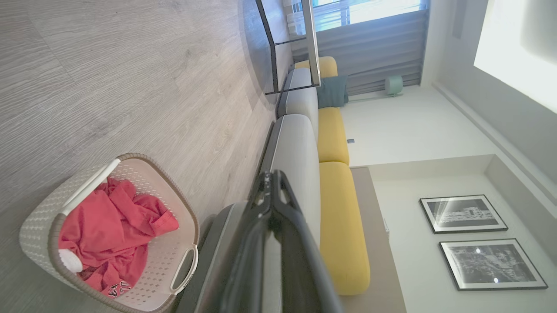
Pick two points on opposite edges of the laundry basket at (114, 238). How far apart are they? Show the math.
Physical size ≈ 23.6 cm
Opposite edges: (79, 290), (162, 171)
Apparent size = √((162 - 79)² + (290 - 171)²) = 145 px
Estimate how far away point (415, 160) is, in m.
2.434
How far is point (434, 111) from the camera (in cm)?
313.5
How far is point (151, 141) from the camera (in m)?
0.605
